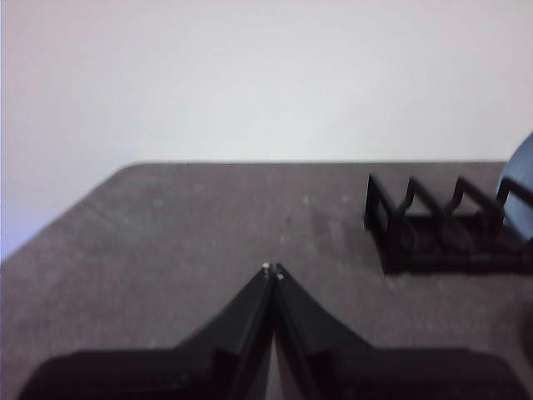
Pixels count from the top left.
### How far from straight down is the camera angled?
66°.

